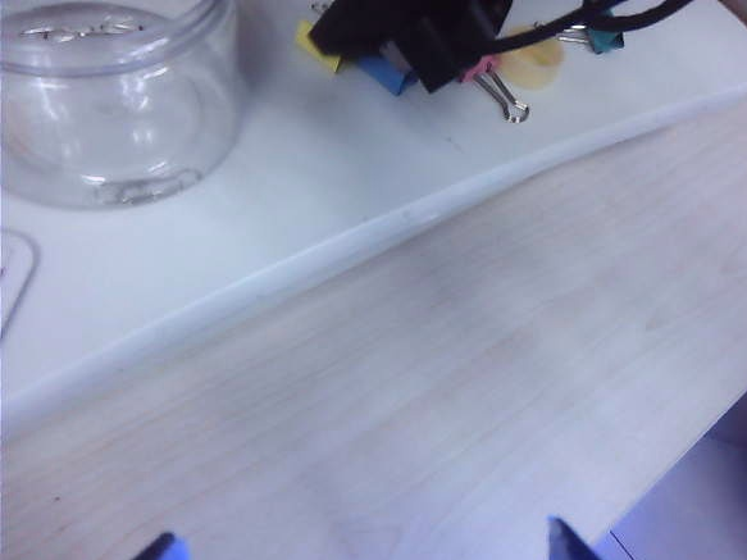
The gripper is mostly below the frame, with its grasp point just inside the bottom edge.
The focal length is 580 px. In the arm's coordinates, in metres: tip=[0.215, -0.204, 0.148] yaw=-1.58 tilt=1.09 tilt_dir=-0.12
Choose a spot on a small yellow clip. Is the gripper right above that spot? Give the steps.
Small yellow clip: pixel (331, 63)
Spot straight below the gripper: below the image
Offset right in the image ~ -0.021 m
Offset up in the image ~ 0.219 m
Image right, in the arm's axes = (cos(yaw), sin(yaw)) = (cos(-1.58), sin(-1.58)) = (-0.009, -1.000)
Image up, in the arm's axes = (-sin(yaw), cos(yaw)) = (1.000, -0.009)
Move = offset right * image right + offset up * image up = -0.021 * (-0.009, -1.000) + 0.219 * (1.000, -0.009) = (0.219, 0.019) m
New position = tip + move = (0.215, -0.204) + (0.219, 0.019) = (0.434, -0.185) m
Distance to move = sqrt(0.219**2 + 0.019**2) = 0.220 m
Lined up (within 0.02 m)? 0.220 >= 0.02, so no
